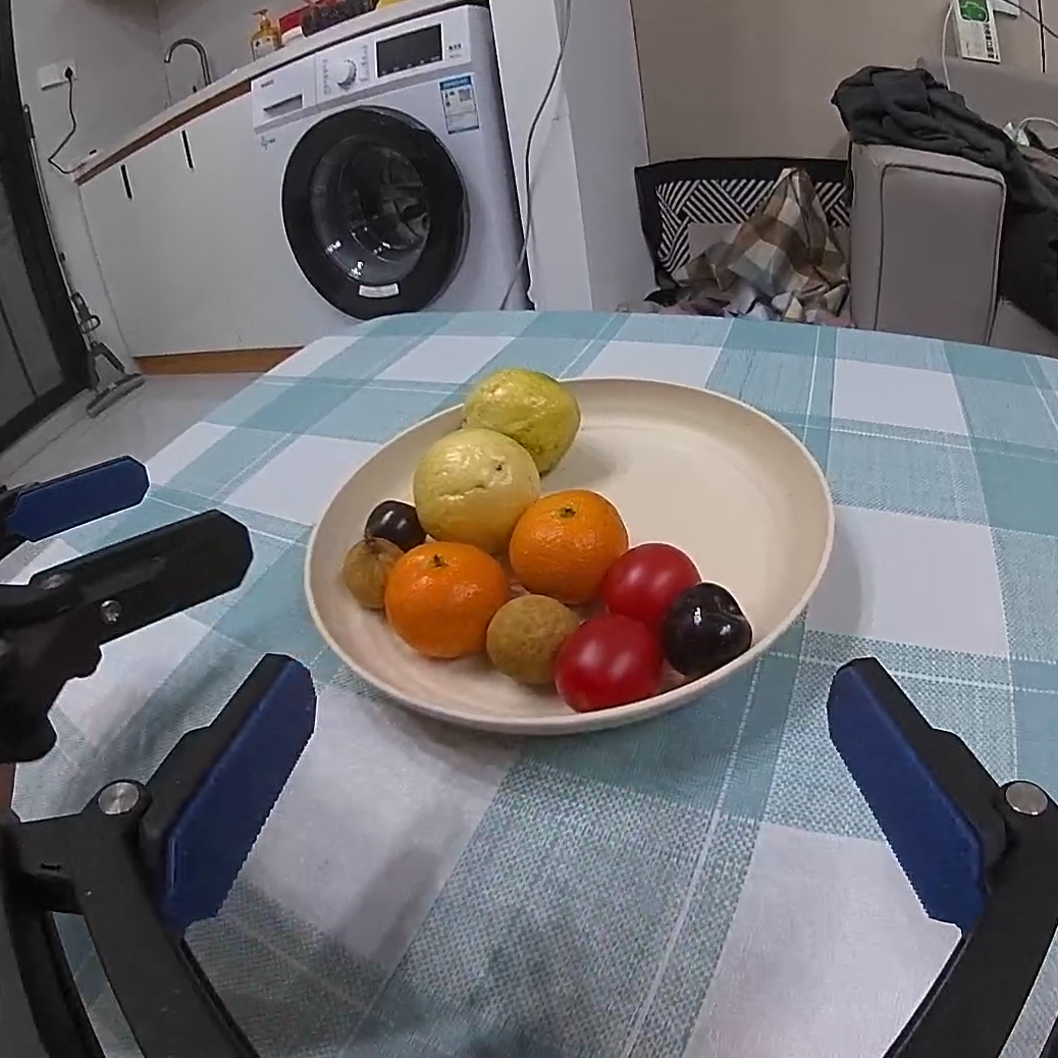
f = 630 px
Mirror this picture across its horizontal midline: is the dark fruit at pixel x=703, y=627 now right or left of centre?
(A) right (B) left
A
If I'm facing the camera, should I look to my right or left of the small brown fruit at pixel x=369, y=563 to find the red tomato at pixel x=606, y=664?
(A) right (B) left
B
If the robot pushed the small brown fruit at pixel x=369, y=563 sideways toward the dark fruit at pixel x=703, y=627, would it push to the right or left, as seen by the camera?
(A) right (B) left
A
